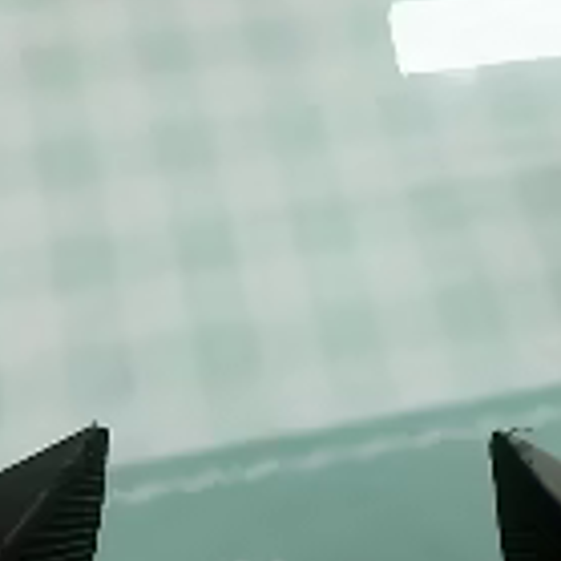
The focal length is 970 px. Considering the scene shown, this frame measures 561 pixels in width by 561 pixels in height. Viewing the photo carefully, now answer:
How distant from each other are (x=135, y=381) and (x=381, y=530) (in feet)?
0.557

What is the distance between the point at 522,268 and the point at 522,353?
0.191 ft

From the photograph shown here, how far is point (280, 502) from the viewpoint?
55.8cm

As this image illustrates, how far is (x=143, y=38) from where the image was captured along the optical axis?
681 mm

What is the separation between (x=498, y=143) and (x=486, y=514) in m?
0.254

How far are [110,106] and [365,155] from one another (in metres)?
0.173

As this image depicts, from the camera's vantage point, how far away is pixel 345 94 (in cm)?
67.1

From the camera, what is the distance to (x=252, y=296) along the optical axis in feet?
1.992

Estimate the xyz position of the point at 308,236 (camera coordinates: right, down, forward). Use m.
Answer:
(0.018, -0.029, 0.626)

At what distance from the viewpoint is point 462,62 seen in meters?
0.687

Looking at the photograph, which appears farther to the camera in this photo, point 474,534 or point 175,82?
point 175,82

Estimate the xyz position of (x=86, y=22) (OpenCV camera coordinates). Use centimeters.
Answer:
(-13.4, -17.9, 68.4)

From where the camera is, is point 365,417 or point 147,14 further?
point 147,14

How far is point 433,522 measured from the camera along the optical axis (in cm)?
55.7

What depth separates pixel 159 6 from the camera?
0.693 metres

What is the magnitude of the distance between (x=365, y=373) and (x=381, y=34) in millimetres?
255

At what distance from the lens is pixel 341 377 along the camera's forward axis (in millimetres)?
589

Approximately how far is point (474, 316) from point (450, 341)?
0.077 ft

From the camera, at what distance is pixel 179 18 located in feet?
2.263

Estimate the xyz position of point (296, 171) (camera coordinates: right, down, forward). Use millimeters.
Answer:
(11, -72, 644)
